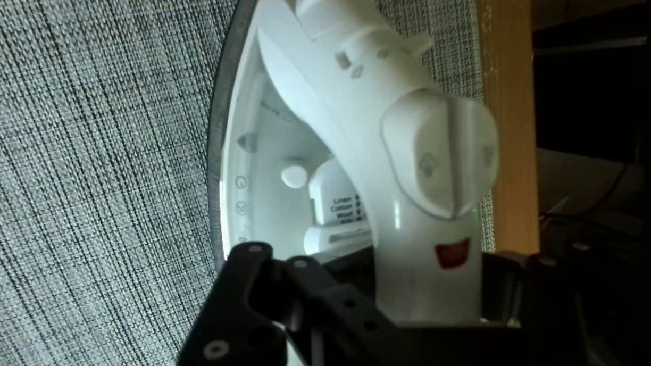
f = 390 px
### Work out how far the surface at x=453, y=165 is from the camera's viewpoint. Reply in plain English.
That's 4.6 in.

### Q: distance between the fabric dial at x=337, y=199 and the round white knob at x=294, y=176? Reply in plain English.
My estimate is 1.1 in.

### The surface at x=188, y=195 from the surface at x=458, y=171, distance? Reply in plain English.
That's roughly 6.1 in.

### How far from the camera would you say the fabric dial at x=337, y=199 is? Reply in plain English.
About 6.6 in.

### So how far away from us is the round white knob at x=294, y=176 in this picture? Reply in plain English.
It's about 7.3 in away.

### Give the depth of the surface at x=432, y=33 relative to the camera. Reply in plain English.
Around 9.5 in.

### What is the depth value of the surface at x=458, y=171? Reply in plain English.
Looks like 4.6 in.

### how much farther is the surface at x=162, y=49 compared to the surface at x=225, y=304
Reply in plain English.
The surface at x=162, y=49 sits 3.9 in further back.

